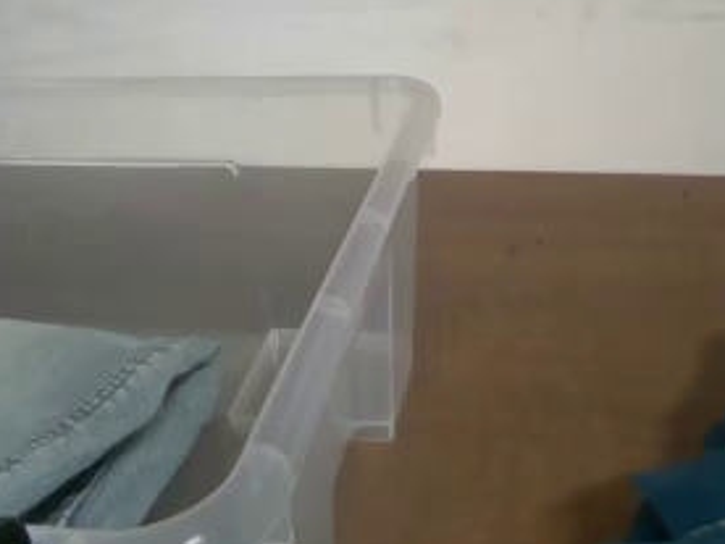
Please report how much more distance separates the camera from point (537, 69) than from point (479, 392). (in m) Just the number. 0.176
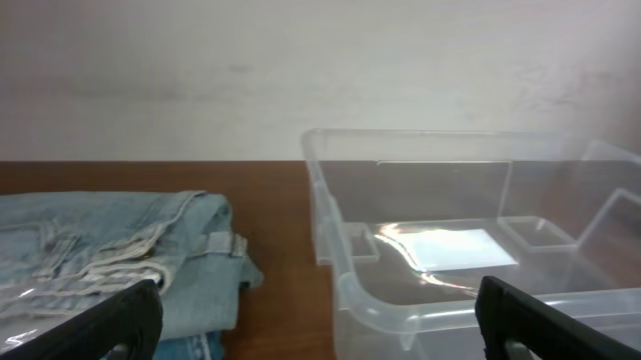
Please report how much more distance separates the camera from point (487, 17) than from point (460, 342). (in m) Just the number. 0.377
